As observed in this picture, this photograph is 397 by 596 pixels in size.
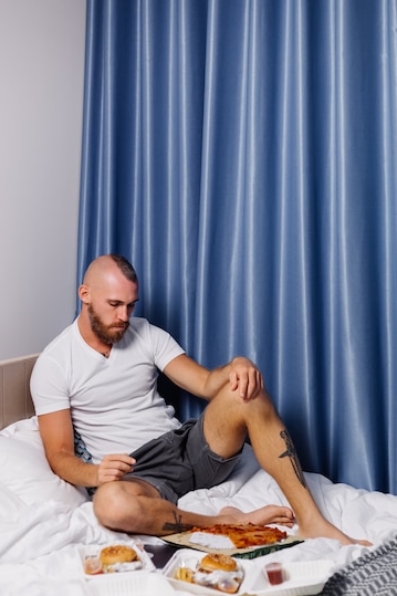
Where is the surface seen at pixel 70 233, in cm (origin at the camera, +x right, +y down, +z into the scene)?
(-47, -23, 280)

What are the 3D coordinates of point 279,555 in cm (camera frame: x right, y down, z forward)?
(18, 59, 173)

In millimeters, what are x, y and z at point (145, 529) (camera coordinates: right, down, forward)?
(-131, 572, 1887)

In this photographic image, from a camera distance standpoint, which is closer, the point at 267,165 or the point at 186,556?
the point at 186,556

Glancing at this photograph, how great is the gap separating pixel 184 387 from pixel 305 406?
39 centimetres

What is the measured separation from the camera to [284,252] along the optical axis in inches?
95.1

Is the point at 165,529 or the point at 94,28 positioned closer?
the point at 165,529

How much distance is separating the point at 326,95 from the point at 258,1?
14.4 inches

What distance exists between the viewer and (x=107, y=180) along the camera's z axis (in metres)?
2.74

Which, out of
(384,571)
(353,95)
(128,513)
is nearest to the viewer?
(384,571)

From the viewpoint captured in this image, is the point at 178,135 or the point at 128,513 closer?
the point at 128,513

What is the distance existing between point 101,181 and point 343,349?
3.53 feet

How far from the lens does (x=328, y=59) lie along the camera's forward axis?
2.32 m

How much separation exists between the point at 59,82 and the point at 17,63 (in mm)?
219

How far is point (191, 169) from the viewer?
2613mm

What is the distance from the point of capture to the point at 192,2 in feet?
8.41

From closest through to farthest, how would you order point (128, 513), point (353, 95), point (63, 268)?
point (128, 513) → point (353, 95) → point (63, 268)

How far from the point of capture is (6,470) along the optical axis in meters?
2.02

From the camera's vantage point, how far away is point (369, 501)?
2.14 m

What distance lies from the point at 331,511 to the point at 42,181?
144 cm

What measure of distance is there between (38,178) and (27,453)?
984 mm

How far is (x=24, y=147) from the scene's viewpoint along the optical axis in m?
2.54

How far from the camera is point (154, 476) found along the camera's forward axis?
2185mm
